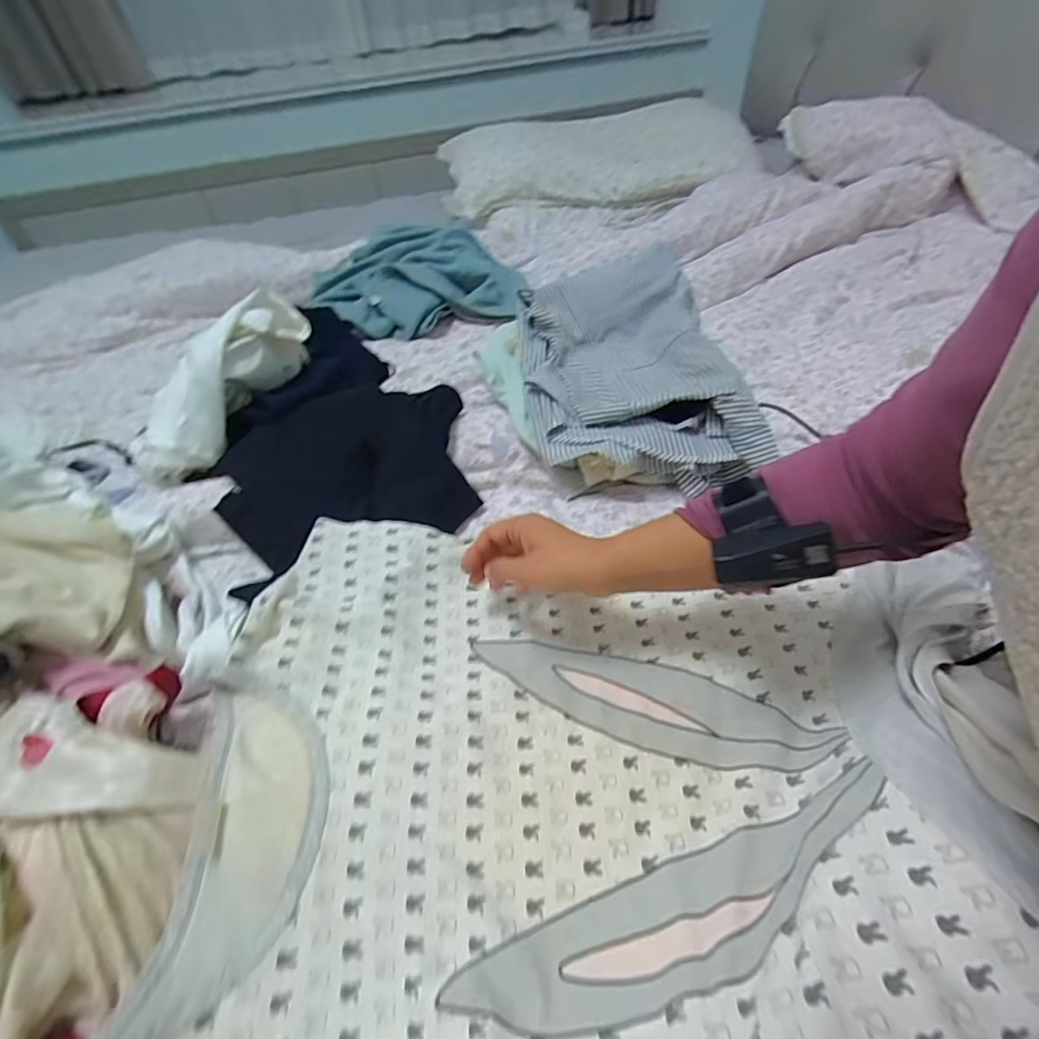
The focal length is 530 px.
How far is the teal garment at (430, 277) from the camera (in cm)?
91.4
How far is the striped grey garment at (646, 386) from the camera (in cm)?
63.0
